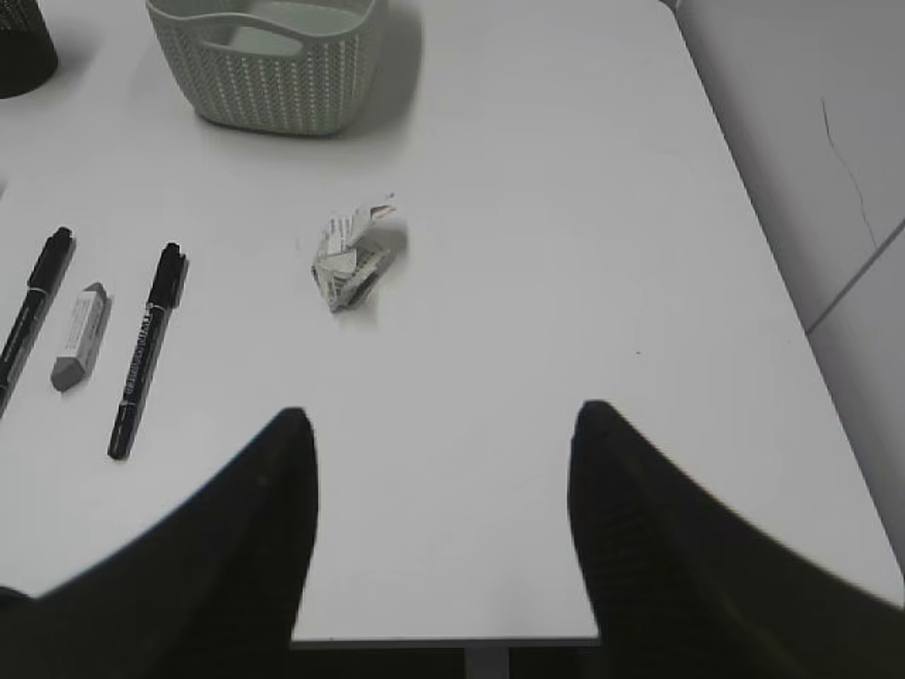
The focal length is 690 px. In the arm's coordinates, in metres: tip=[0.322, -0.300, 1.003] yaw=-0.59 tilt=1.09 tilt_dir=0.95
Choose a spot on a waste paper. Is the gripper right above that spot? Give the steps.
Waste paper: pixel (349, 258)
Going straight down, the gripper lands: below the image
Gap right in the image: about -0.042 m
Gap up in the image: about 0.237 m
Image right, in the arm's axes = (cos(yaw), sin(yaw)) = (cos(-0.59), sin(-0.59)) = (0.831, -0.556)
Image up, in the arm's axes = (-sin(yaw), cos(yaw)) = (0.556, 0.831)
Move = gap right * image right + gap up * image up = -0.042 * (0.831, -0.556) + 0.237 * (0.556, 0.831) = (0.097, 0.220) m
Target = tip + move = (0.322, -0.300) + (0.097, 0.220) = (0.419, -0.080) m
Length of the move = sqrt(0.097^2 + 0.220^2) = 0.240 m
Lined up (within 0.02 m)? 0.240 >= 0.02, so no
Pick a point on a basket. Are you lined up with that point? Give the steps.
Basket: pixel (270, 64)
Going straight down, the gripper lands: below the image
Gap right in the image: about -0.097 m
Gap up in the image: about 0.348 m
Image right, in the arm's axes = (cos(yaw), sin(yaw)) = (cos(-0.59), sin(-0.59)) = (0.831, -0.556)
Image up, in the arm's axes = (-sin(yaw), cos(yaw)) = (0.556, 0.831)
Move = gap right * image right + gap up * image up = -0.097 * (0.831, -0.556) + 0.348 * (0.556, 0.831) = (0.113, 0.343) m
Target = tip + move = (0.322, -0.300) + (0.113, 0.343) = (0.435, 0.043) m
Length of the move = sqrt(0.113^2 + 0.343^2) = 0.361 m
Lined up (within 0.02 m)? 0.361 >= 0.02, so no
